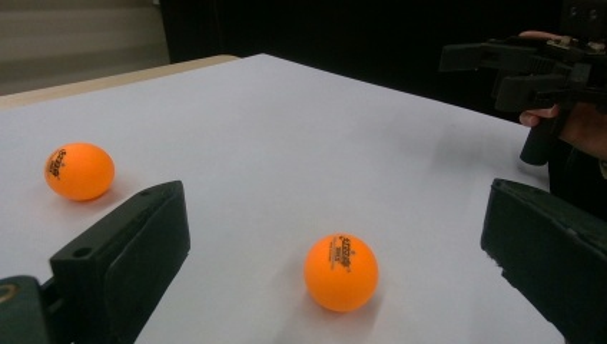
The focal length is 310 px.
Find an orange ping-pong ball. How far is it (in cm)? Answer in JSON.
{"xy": [340, 267], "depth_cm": 15.2}
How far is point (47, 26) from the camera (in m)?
1.215
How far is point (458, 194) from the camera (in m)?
0.282
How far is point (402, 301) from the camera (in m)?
0.182
